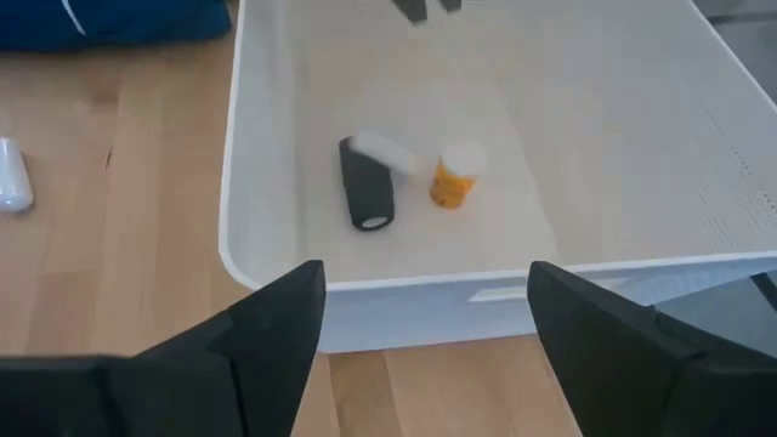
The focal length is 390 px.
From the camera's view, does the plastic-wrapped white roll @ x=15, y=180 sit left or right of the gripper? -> left
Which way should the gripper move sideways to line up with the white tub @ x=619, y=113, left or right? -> right
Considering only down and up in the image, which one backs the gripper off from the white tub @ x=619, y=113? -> down
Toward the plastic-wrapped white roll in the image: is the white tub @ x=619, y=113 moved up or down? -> down
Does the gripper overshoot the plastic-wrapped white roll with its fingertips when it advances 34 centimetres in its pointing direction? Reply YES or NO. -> YES
